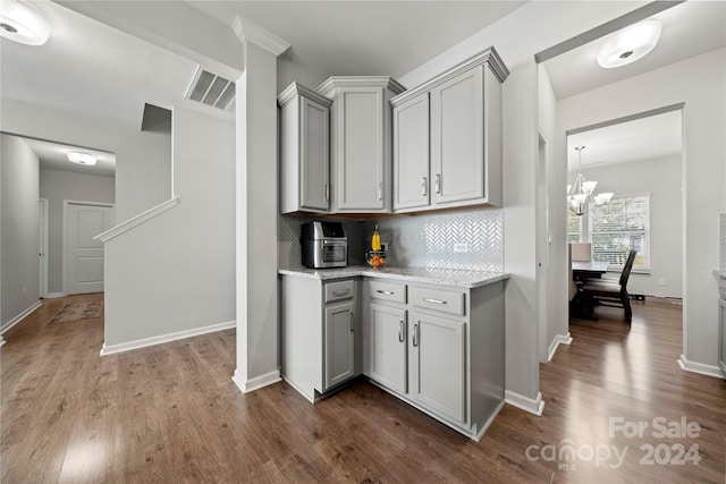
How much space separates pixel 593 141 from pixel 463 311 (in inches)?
197

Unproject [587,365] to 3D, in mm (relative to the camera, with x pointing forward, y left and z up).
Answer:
(2512, -2095, -1156)

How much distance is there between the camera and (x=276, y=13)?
200 centimetres

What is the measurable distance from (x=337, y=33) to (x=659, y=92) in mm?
3052

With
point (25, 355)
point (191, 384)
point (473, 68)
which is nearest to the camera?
point (473, 68)

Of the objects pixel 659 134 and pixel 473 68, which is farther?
pixel 659 134

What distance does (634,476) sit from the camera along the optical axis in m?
1.33

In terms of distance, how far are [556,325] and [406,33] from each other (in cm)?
333

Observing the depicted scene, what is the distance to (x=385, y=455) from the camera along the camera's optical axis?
57.7 inches

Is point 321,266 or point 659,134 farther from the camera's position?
point 659,134

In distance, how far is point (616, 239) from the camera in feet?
20.1

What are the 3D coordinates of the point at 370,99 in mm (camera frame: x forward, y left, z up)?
(2262, -62, 1204)

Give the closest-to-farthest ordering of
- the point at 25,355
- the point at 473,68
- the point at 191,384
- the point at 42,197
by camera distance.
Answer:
the point at 473,68, the point at 191,384, the point at 25,355, the point at 42,197

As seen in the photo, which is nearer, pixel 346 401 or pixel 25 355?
pixel 346 401

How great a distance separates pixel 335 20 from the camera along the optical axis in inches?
81.9

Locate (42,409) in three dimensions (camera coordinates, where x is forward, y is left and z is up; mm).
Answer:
(1846, 2203, -1154)

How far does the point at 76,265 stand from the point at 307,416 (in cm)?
710

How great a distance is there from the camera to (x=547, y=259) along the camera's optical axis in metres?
2.66

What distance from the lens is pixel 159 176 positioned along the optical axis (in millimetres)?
4430

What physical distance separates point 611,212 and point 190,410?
8361mm

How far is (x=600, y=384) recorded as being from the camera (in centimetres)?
217

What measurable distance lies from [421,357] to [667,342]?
10.9ft

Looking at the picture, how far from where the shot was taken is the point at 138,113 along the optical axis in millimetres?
3680
